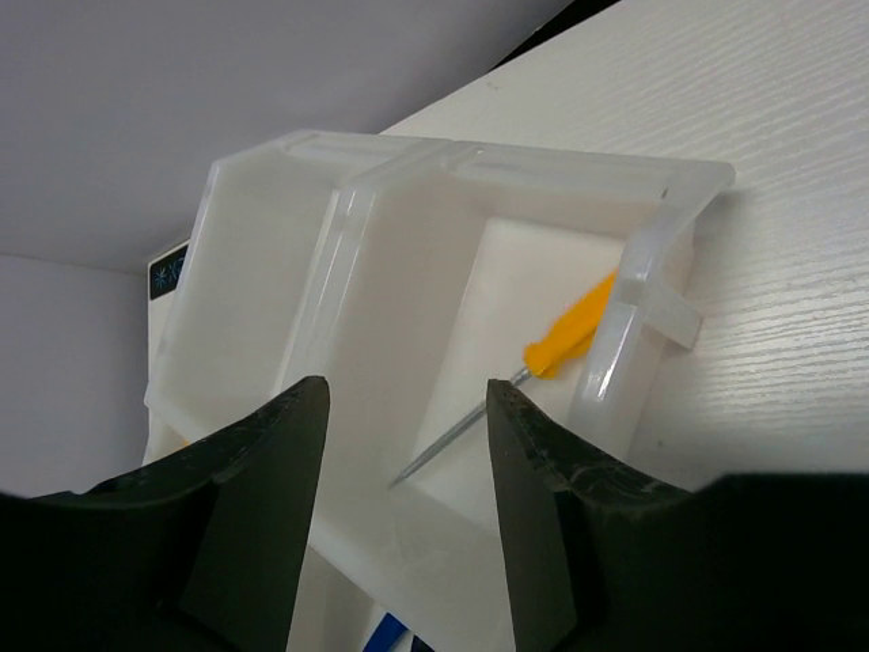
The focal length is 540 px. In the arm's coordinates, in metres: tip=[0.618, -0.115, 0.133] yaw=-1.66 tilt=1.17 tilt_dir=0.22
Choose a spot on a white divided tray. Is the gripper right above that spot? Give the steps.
White divided tray: pixel (397, 268)
Going straight down, the gripper lands at: (556, 406)
Gap right in the image ≈ -0.049 m
Gap up in the image ≈ 0.059 m
Image right, in the arm's axes = (cos(yaw), sin(yaw)) = (cos(-1.66), sin(-1.66)) = (-0.089, -0.996)
Image up, in the arm's axes = (-sin(yaw), cos(yaw)) = (0.996, -0.089)
Move = gap right * image right + gap up * image up = -0.049 * (-0.089, -0.996) + 0.059 * (0.996, -0.089) = (0.063, 0.044) m
New position = tip + move = (0.618, -0.115) + (0.063, 0.044) = (0.681, -0.071) m
Distance to move = sqrt(0.063^2 + 0.044^2) = 0.077 m
Lined up (within 0.02 m)? 0.077 >= 0.02, so no
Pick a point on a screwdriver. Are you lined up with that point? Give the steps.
Screwdriver: pixel (568, 338)
Going straight down, the gripper lands at: (556, 406)
Gap right in the image ≈ 0.013 m
Gap up in the image ≈ 0.026 m
Image right, in the arm's axes = (cos(yaw), sin(yaw)) = (cos(-1.66), sin(-1.66)) = (-0.089, -0.996)
Image up, in the arm's axes = (-sin(yaw), cos(yaw)) = (0.996, -0.089)
Move = gap right * image right + gap up * image up = 0.013 * (-0.089, -0.996) + 0.026 * (0.996, -0.089) = (0.025, -0.015) m
New position = tip + move = (0.618, -0.115) + (0.025, -0.015) = (0.643, -0.130) m
Distance to move = sqrt(0.025^2 + (-0.015)^2) = 0.029 m
Lined up (within 0.02 m)? 0.029 >= 0.02, so no
